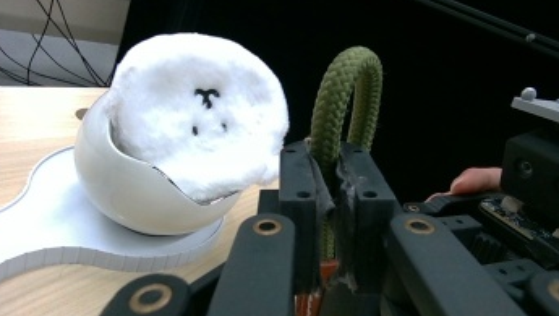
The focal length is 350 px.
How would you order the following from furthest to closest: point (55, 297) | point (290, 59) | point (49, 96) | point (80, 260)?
1. point (290, 59)
2. point (49, 96)
3. point (80, 260)
4. point (55, 297)

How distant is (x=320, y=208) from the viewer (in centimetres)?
8.2

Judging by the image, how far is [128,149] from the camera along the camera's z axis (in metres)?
0.235

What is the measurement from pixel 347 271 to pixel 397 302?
1.4cm

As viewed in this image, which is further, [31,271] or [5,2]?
[5,2]

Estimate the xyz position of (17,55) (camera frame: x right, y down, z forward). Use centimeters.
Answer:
(-102.0, -39.8, 138.5)

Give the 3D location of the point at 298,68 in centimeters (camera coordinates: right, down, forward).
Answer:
(6.3, -28.7, 112.1)

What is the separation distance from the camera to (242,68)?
288mm

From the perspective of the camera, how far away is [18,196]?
26.4 cm

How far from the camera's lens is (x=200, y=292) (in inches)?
2.63

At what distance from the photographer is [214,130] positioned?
0.279 metres

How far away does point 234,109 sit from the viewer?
289mm

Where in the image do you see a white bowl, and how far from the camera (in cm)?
(132, 187), 23.3 cm

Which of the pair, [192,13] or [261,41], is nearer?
[261,41]

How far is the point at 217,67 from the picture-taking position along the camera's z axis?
0.272 m

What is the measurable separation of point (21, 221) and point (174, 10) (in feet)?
3.875

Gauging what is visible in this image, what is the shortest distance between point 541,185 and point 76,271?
283mm

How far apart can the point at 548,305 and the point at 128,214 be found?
246 millimetres
